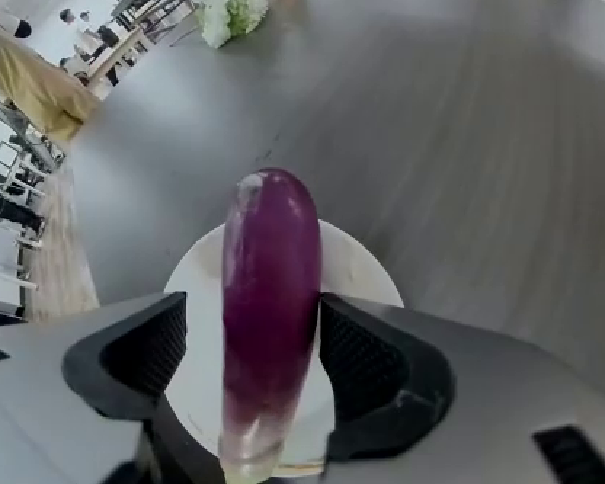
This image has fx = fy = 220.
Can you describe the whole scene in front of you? A long purple eggplant is between my two black-padded gripper fingers, above a white plate on a grey table. Something pale green and leafy sits near the far edge of the table. Beyond it is a room with a light wooden floor, furniture and people.
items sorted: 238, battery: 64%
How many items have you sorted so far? I have sorted 238 items so far.
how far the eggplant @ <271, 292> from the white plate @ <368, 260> 70 millimeters.
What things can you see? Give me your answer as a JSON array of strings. ["purple eggplant", "white plate", "grey table", "pale green leafy item", "gripper fingers", "people", "wooden floor"]
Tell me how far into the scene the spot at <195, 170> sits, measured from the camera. 189 millimeters.
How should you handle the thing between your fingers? Grip it gently to avoid bruising it.
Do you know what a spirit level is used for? A spirit level is used to check whether a surface is perfectly horizontal or vertical.
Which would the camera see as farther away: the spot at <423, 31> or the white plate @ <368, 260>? The spot at <423, 31>.
